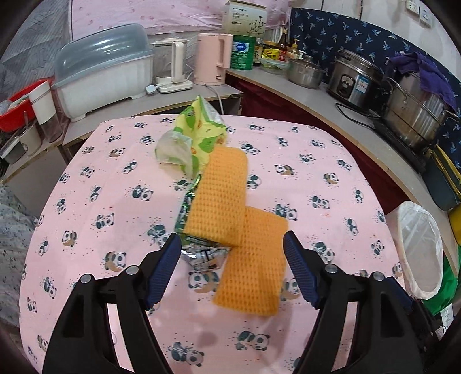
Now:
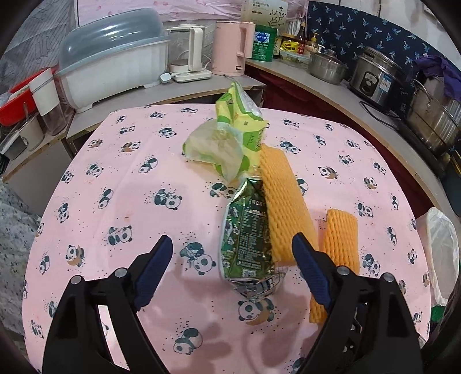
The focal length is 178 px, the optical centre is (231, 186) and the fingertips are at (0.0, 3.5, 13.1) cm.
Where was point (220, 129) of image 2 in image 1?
[174, 137]
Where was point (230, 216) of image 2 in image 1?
[184, 204]
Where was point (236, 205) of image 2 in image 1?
[190, 195]
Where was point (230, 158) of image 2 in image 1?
[185, 158]
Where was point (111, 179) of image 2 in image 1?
[100, 179]
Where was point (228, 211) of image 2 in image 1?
[184, 199]
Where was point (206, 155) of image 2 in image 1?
[174, 158]
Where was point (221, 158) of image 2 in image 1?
[181, 159]
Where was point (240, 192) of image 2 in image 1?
[193, 185]
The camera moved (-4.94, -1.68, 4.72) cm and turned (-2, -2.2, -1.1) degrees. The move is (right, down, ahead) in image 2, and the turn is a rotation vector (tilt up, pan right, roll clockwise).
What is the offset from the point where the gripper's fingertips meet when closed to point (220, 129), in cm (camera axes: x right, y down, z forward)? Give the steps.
In image 1: (174, 137)
Lens distortion: too large to triangulate
Depth ≈ 15.0 cm
Right of the camera ≈ -1.0 cm
Down from the camera ≈ -5.0 cm
From the fingertips = (right, down, depth) - fingertips = (-1.0, -5.0, 15.0) - (0.0, 3.5, 13.1) = (-1.0, -8.5, 1.9) cm
Would closing now pinch that exact spot? no
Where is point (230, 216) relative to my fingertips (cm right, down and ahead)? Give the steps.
In image 1: (184, 204)
Lens distortion: small
Without the rotation = (184, 204) rotated by (2, 2.2, 1.1) degrees = (191, 197)
Disparity in x = 191 - 230 = -39 px
Pixels from centre = 191 - 231 = -40 px
Depth = (focal length * move right - pixels from centre * move ahead) / disparity = (178 * (-4.94) - (-40) * 4.72) / (-39) = (-879.32 - (-188.8)) / (-39) = -690.52 / (-39) = 17.7 cm
Right of the camera = (x - centre x) * depth / focal length = (230 - 231) * 17.7 / 178 = -0.1 cm
Down from the camera = (y - centre y) * depth / focal length = (216 - 186) * 17.7 / 178 = 3.0 cm
From the fingertips = (right, down, depth) - fingertips = (-0.1, 3.0, 17.7) - (0.0, 3.5, 13.1) = (-0.1, -0.5, 4.6) cm
Would closing now pinch that exact spot? no
